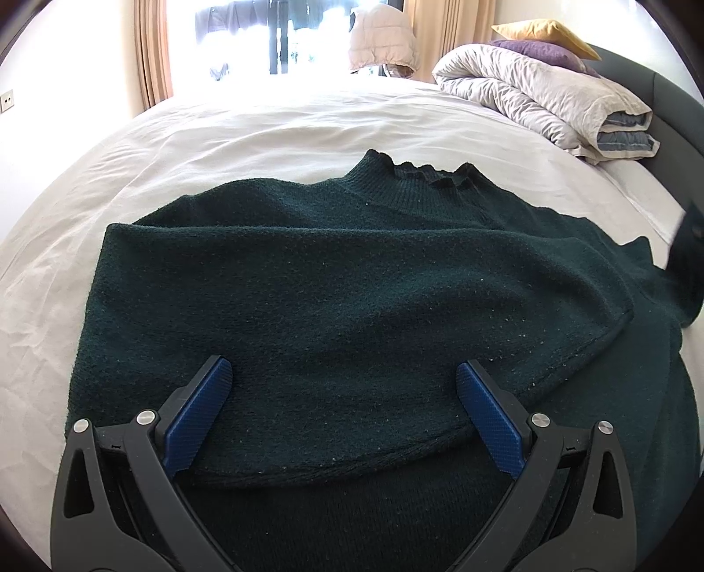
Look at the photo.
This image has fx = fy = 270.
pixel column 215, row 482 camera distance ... 70 millimetres.
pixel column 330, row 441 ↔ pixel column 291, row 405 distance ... 21 millimetres.
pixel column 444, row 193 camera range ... 206 millimetres.
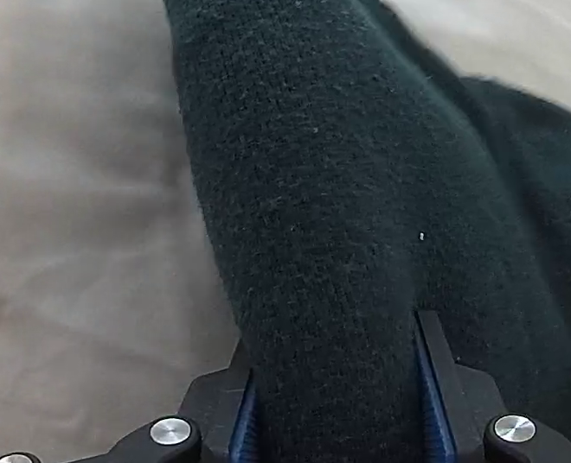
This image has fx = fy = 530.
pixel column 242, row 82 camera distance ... 116 millimetres.
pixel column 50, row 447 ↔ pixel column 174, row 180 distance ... 103 millimetres.
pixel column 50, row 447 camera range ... 138 millimetres.
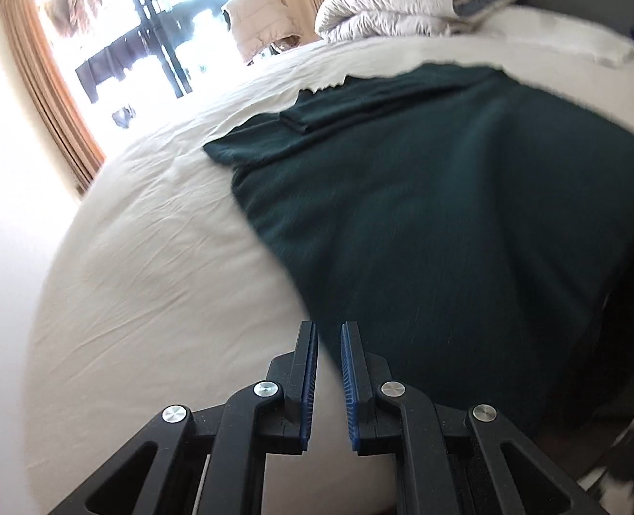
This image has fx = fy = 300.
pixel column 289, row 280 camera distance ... 188 millimetres.
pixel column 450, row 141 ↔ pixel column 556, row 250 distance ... 146 millimetres.
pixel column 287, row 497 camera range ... 101 millimetres.
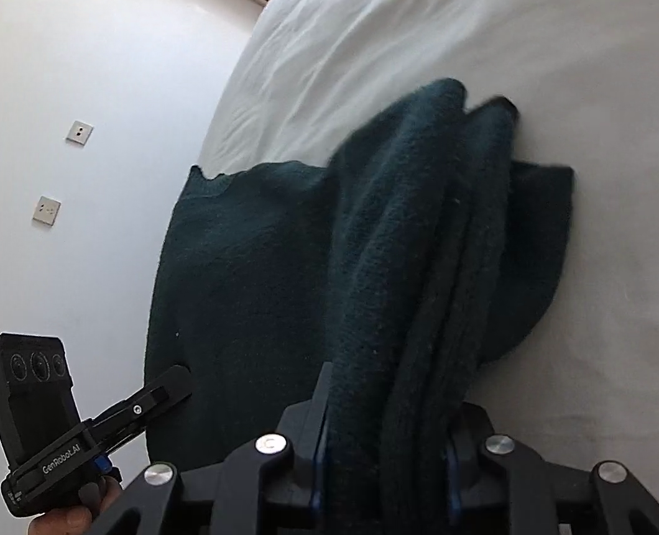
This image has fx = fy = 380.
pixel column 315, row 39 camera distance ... 376 millimetres.
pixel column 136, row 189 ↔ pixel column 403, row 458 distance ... 1494 millimetres.
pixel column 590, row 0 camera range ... 115 millimetres.
